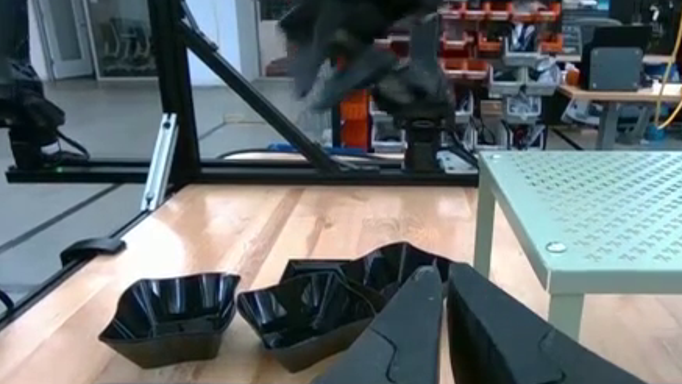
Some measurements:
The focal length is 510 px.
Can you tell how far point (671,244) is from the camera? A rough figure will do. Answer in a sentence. Point (671,244) sits 23 cm from the camera.
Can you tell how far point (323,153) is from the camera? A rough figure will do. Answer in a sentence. Point (323,153) sits 78 cm from the camera.
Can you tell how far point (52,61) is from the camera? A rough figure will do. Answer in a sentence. Point (52,61) sits 413 cm from the camera.
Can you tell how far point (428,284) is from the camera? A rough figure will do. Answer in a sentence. Point (428,284) sits 9 cm from the camera.
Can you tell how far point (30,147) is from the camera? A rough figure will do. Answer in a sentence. Point (30,147) sits 80 cm from the camera.
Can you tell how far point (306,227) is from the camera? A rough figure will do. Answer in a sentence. Point (306,227) sits 62 cm from the camera.
